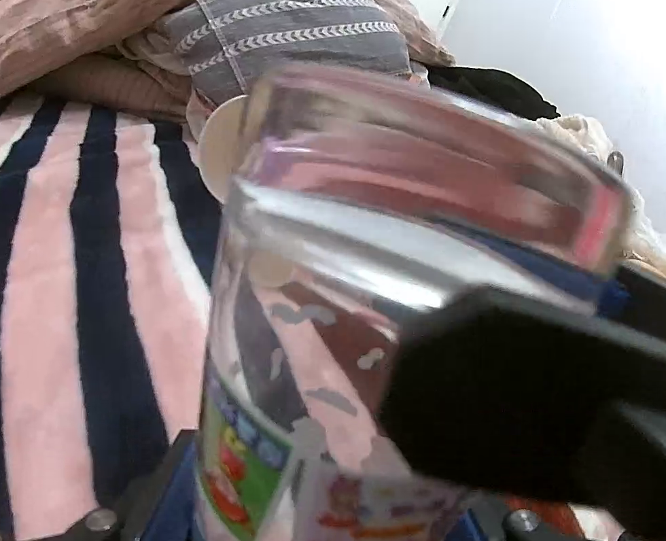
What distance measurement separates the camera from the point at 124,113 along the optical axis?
17.14 inches

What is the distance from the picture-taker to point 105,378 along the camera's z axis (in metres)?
0.143

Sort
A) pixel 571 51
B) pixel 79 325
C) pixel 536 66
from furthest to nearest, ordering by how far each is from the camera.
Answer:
pixel 536 66
pixel 571 51
pixel 79 325

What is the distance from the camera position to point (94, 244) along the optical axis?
0.202 meters

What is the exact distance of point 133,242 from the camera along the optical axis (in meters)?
0.218

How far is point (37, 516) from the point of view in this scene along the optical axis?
0.088 metres

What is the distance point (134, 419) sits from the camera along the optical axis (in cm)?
13.5

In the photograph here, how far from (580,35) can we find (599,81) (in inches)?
13.55

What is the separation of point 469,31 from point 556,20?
0.774 m

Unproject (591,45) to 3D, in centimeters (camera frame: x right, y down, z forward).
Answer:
(150.0, -137.3, 182.9)

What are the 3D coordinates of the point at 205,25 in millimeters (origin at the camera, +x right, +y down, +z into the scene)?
(-125, -257, 361)

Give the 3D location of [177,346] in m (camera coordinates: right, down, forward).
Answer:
(-0.068, 0.032, 0.170)

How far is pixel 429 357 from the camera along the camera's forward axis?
0.122ft

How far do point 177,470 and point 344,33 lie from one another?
422mm

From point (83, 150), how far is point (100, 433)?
0.261 m

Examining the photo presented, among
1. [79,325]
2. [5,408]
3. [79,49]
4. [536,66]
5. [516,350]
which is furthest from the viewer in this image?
[536,66]

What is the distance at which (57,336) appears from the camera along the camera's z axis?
0.479ft

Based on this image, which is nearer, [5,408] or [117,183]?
[5,408]

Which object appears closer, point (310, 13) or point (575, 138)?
point (310, 13)

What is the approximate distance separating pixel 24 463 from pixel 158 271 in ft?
0.404

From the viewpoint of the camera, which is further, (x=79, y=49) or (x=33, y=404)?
(x=79, y=49)

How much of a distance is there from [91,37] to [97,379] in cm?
39.8

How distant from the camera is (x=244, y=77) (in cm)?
36.1
